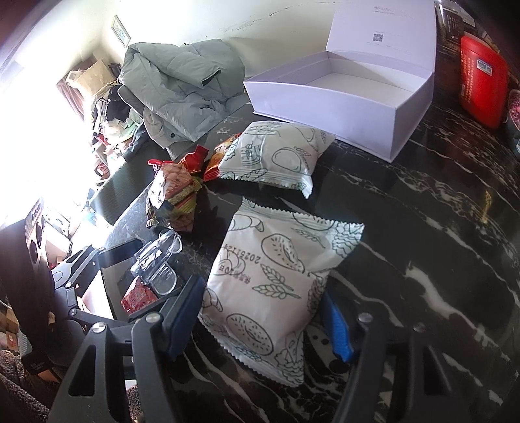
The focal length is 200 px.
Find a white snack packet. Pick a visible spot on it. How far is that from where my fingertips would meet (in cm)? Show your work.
Where the fingertips would meet: pixel (259, 280), depth ~ 12.9 cm
White snack packet: pixel (275, 259), depth ~ 10.1 cm
Ahead = object depth - fingertip depth = 10.1 - 12.9 = -2.8 cm
Right of the fingertips ~ 0.8 cm
Down from the fingertips ~ -1.9 cm
Distance = sqrt(ahead**2 + right**2 + down**2) = sqrt((-2.8)**2 + 0.8**2 + (-1.9)**2) = 3.5 cm
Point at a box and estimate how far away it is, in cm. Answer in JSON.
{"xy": [367, 90], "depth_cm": 23.7}
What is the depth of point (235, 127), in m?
0.281
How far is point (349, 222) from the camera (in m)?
0.142
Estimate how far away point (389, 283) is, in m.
0.108
